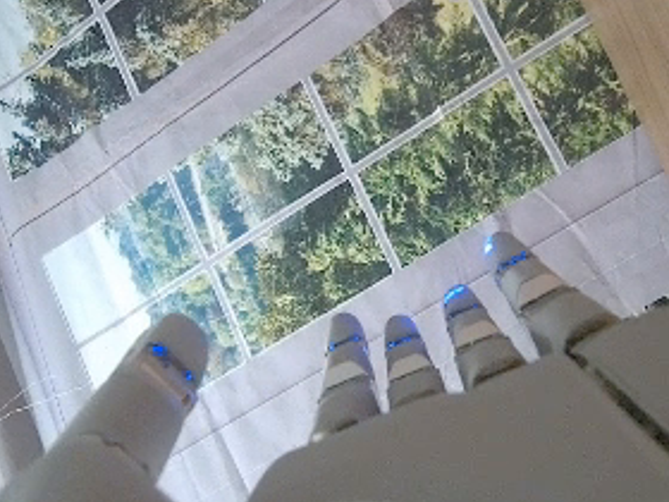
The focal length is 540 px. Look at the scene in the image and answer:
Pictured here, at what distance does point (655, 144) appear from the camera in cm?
48.5

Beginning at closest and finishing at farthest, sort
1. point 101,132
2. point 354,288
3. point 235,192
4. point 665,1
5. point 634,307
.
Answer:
point 665,1 → point 634,307 → point 354,288 → point 235,192 → point 101,132

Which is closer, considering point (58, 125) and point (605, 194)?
point (605, 194)

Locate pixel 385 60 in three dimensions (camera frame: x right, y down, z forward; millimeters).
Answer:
(60, -190, 590)

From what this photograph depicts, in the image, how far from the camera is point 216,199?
0.645m

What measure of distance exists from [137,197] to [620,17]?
0.550 meters

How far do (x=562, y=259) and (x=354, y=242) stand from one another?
219 millimetres

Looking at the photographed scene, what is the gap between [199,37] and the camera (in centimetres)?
66.9

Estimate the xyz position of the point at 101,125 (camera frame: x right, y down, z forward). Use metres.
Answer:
(-0.280, -0.140, 0.706)

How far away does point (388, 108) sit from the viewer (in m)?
0.586

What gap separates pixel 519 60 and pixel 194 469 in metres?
0.546

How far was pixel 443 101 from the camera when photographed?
0.567 metres

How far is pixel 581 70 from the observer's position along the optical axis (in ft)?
1.719

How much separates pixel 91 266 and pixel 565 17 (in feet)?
1.971

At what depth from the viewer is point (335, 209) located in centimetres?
59.7

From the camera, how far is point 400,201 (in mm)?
575

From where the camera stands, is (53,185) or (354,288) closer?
(354,288)

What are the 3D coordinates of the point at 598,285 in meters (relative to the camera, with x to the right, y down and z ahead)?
(0.266, 0.032, 0.506)

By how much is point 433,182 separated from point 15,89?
55.9cm

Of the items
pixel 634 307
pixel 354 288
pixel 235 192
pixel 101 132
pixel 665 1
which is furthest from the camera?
pixel 101 132

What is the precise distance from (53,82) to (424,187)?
0.496 m

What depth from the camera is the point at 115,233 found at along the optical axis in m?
0.686
